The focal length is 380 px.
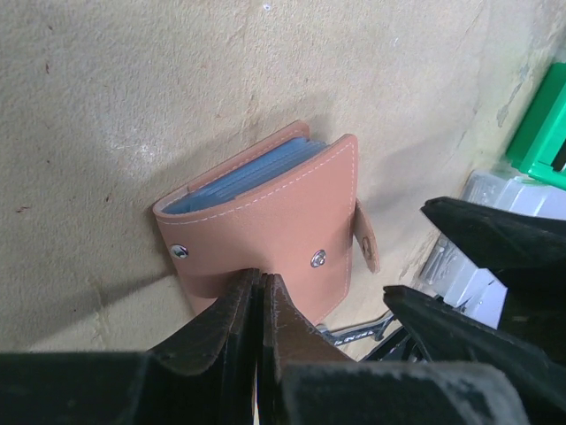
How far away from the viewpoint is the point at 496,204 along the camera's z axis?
0.35 m

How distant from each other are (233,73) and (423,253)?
307 mm

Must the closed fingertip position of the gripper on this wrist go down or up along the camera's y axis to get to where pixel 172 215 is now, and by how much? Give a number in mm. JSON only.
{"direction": "up", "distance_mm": 24}

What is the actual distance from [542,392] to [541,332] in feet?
0.20

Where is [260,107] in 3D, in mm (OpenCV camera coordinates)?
(-8, -38, 139)

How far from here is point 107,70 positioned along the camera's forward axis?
9.6 cm

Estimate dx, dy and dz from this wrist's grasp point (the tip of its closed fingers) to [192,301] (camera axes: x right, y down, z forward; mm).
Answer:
(-27, 10, 4)

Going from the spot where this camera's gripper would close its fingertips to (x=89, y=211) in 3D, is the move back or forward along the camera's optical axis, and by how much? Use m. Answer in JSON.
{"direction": "back", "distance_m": 0.038}

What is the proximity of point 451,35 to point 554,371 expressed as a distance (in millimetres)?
175

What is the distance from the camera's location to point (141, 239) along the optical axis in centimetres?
12.8

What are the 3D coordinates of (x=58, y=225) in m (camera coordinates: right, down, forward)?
(-0.063, 0.004, 0.105)

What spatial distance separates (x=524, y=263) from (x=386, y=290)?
0.08 m

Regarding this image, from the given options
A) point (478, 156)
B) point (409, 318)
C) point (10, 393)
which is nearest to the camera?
point (10, 393)

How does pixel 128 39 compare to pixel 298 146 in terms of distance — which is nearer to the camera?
pixel 128 39

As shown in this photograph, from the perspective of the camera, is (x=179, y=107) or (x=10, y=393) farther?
(x=179, y=107)

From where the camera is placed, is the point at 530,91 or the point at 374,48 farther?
the point at 530,91

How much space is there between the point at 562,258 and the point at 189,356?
0.18 meters

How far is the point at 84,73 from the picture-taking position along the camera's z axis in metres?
0.09

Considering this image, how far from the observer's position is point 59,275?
0.11 m

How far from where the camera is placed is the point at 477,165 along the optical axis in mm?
367

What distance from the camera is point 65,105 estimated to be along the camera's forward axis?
93mm

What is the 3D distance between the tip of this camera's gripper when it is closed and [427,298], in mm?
72

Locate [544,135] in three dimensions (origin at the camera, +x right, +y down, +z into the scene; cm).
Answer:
(26.0, -7.6, 38.0)

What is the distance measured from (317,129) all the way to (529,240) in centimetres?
11.2

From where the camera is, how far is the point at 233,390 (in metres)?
0.07

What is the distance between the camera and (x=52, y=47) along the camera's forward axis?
0.09 meters

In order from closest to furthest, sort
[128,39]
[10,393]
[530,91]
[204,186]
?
[10,393] < [128,39] < [204,186] < [530,91]
